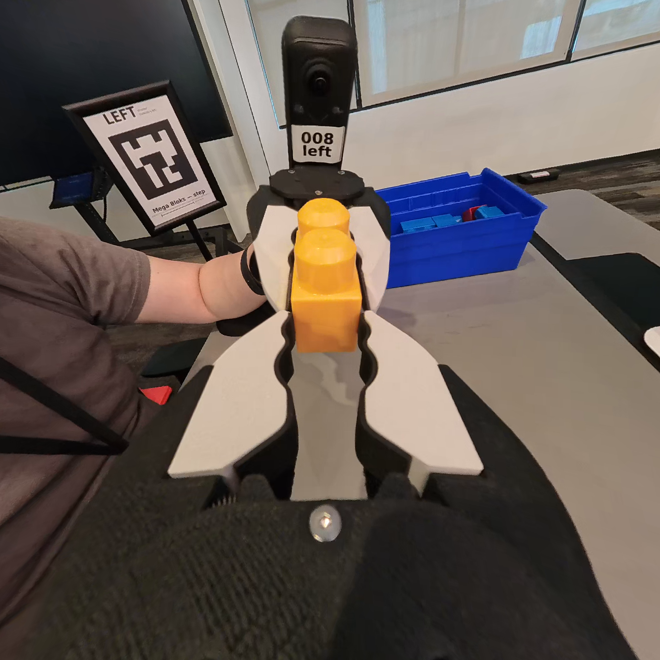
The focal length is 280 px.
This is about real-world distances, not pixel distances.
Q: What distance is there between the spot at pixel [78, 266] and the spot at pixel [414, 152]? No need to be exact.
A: 2.79 meters
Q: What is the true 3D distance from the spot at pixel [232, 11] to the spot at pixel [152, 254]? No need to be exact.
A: 2.04 meters
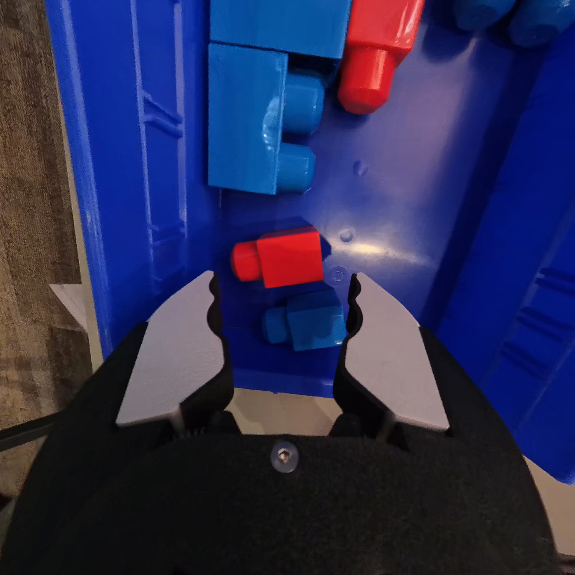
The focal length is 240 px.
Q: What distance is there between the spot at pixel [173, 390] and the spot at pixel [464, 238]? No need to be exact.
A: 0.20 meters
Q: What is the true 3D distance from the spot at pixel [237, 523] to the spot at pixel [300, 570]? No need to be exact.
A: 0.01 meters
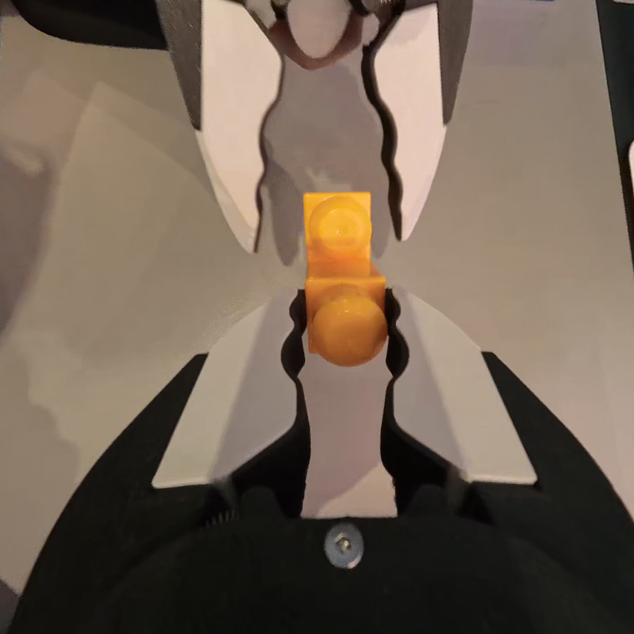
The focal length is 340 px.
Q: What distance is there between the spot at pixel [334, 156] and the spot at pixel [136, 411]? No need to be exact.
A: 0.27 meters
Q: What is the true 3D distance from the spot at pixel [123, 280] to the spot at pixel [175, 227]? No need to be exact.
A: 0.06 meters
